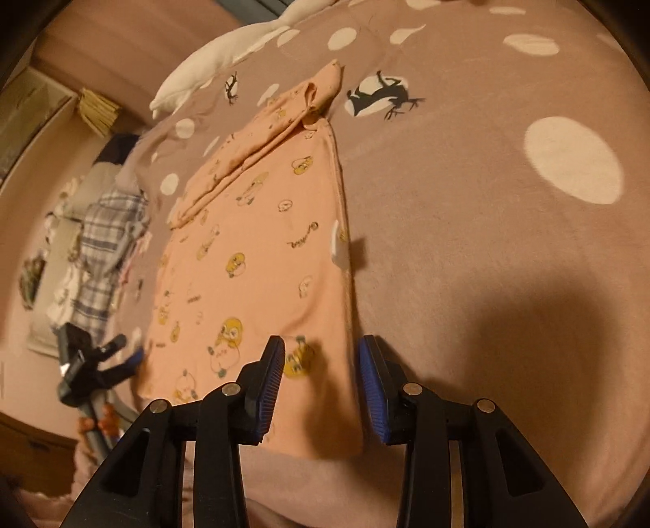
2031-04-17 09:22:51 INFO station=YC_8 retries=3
Input: From this vantage point, how far off is the garment at (260, 251) (millimeters)? Number only.
Output: 189
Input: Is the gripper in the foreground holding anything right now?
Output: No, its jaws are open and not holding anything.
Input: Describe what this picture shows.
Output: A wrist-camera view of an open black gripper over a bed, where a piece of peach printed fabric lies folded on a spotted cover, with another gripper device and more cloth items off to the left.
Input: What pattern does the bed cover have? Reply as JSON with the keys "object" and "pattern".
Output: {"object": "bed cover", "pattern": "pale spots, some with dark animal figures"}
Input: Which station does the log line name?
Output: Station YC_8
